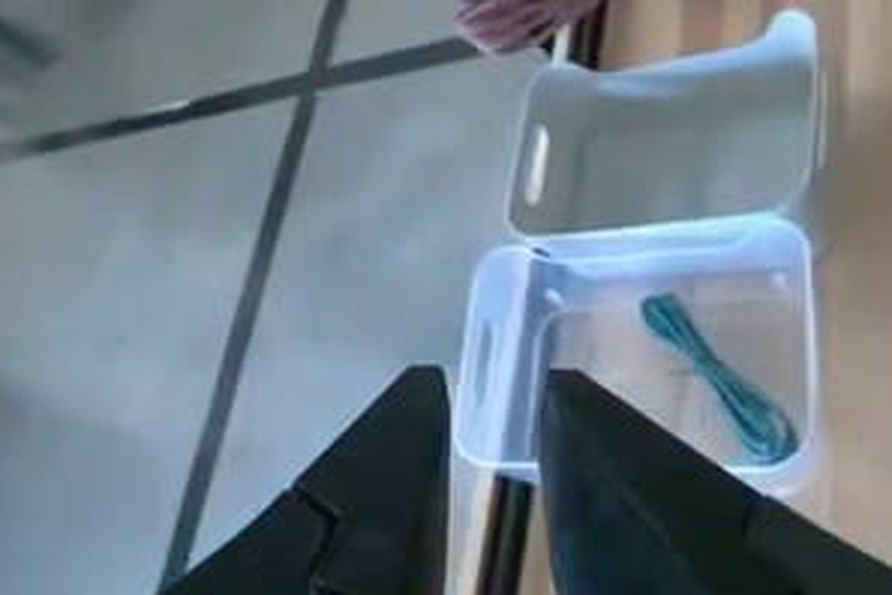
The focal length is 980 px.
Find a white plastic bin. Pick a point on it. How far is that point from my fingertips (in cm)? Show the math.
Where the fingertips would meet: pixel (501, 431), depth ≈ 11.0 cm
White plastic bin: pixel (557, 302), depth ≈ 65.1 cm
Forward = object depth - fingertip depth = 65.1 - 11.0 = 54.1 cm
Right of the fingertips ≈ 8.7 cm
Down from the fingertips ≈ 0.8 cm
Straight-line distance = √(forward² + right² + down²) = √(54.1² + 8.7² + 0.8²) = 54.8 cm
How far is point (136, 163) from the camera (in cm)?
283.4
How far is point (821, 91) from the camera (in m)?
0.548
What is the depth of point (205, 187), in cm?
256.3
